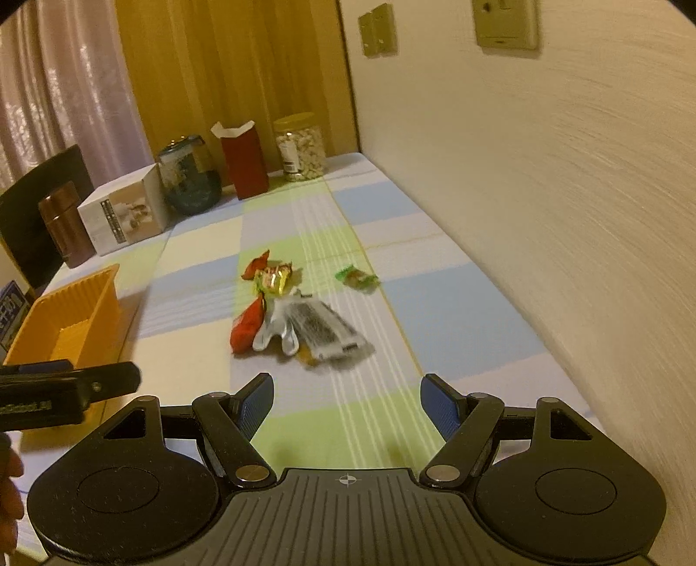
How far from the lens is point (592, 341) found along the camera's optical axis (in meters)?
0.205

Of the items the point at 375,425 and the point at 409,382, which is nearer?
the point at 375,425

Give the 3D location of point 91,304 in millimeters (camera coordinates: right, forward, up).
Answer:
(-420, 416, -4)

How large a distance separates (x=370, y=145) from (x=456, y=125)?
0.399m

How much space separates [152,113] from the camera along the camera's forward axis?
57.3 centimetres

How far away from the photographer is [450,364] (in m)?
0.276

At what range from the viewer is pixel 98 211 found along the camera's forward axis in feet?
1.760

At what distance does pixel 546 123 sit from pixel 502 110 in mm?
59

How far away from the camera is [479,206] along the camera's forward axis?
337mm

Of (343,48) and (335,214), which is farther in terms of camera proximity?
(343,48)

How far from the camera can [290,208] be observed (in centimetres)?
57.3

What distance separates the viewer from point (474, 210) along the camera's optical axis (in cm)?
35.0

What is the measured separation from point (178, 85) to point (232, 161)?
0.265 m

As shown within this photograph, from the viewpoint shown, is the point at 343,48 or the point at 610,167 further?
the point at 343,48

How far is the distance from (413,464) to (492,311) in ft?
0.588

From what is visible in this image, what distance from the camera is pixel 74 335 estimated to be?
1.302ft

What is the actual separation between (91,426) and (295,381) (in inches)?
10.06

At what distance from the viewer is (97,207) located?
1.742 ft

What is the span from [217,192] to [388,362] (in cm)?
56.9

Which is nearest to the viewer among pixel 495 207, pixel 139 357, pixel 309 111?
pixel 495 207

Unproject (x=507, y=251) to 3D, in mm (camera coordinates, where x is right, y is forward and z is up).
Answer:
(168, 308, 52)

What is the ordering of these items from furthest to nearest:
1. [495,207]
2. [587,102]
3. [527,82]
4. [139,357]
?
[139,357] > [495,207] > [527,82] > [587,102]

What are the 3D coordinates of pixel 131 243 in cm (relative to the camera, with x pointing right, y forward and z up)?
(-48.0, 60.5, 13.0)
